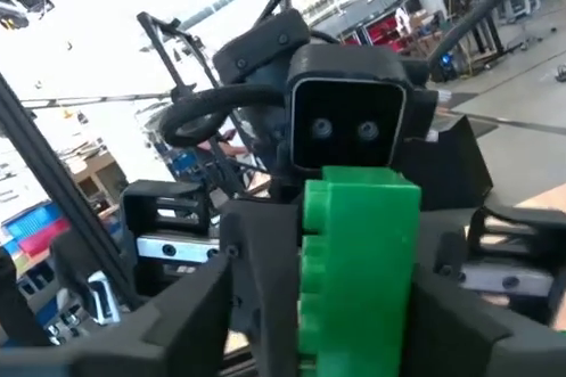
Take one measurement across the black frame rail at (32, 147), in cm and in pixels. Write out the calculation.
Actual span ≈ 3.8 cm
Edge pixels: (22, 155), (45, 138)
Apparent span = √((45 − 22)² + (155 − 138)²) = 29 px
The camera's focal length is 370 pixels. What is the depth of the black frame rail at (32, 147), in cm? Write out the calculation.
Depth = focal length × actual span / apparent span = 370 × 3.8 / 29 = 48.5 cm
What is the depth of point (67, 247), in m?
2.321
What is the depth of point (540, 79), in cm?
376.3
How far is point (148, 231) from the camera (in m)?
0.179
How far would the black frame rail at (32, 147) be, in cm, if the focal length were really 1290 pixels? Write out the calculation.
Depth = focal length × actual span / apparent span = 1290 × 3.8 / 29 = 169.0 cm
